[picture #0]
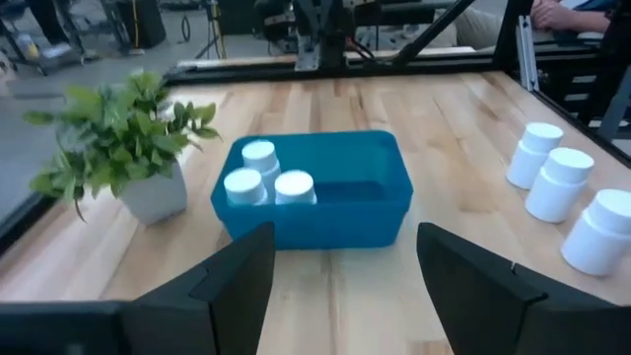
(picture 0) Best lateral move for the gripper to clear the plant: right.
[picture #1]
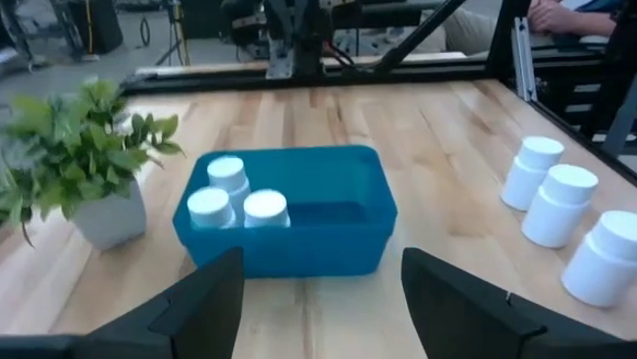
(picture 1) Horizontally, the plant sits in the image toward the left.
